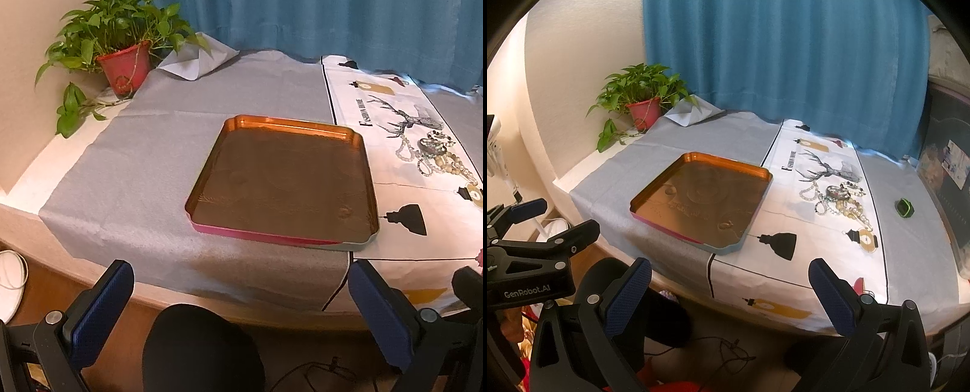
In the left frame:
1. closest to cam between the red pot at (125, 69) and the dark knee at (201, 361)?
The dark knee.
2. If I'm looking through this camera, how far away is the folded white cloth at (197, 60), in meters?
0.631 meters.
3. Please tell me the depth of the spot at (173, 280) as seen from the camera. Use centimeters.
37.4 centimeters.
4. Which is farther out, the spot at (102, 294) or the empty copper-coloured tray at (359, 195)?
The empty copper-coloured tray at (359, 195).
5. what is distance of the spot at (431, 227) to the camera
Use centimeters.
29.2 centimeters.
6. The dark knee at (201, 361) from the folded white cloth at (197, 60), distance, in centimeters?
68.7 centimeters.
